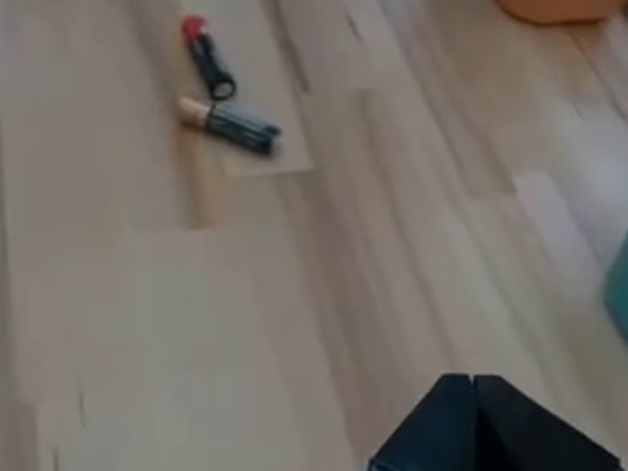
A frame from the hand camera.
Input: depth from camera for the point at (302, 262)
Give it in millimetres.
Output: 307 mm.
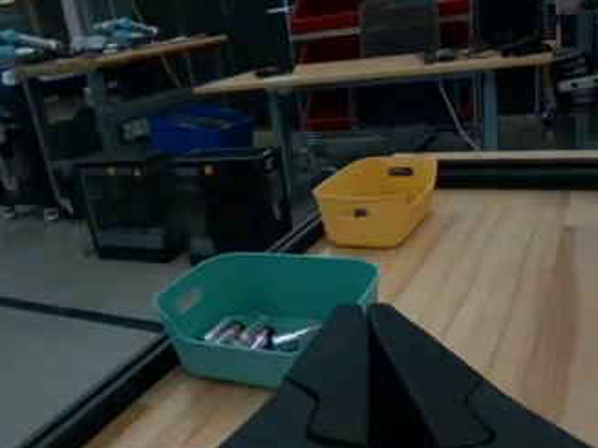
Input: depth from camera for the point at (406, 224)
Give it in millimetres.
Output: 612 mm.
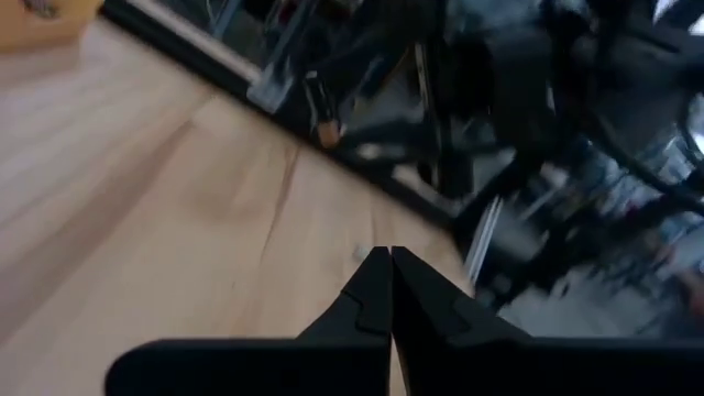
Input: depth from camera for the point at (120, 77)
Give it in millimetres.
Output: 407 mm.
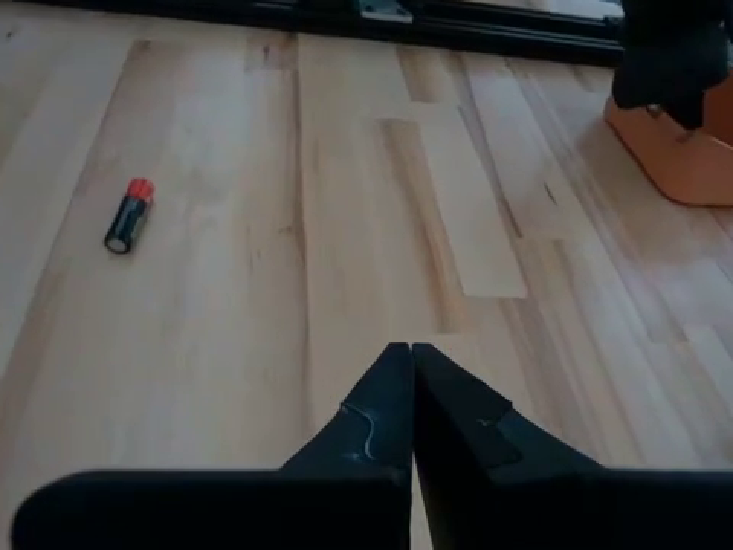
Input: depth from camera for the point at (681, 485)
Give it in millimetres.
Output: 34 mm.
